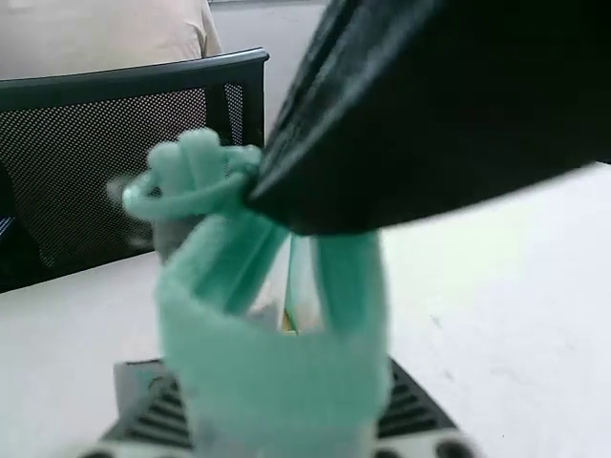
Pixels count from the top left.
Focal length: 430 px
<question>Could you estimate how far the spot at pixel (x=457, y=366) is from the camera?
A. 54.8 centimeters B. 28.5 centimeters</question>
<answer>B</answer>
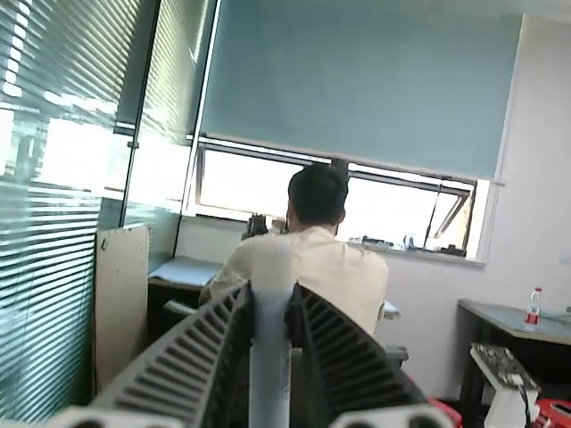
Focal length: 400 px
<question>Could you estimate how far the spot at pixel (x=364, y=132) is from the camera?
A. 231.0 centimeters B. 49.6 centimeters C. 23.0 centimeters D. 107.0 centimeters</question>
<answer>A</answer>
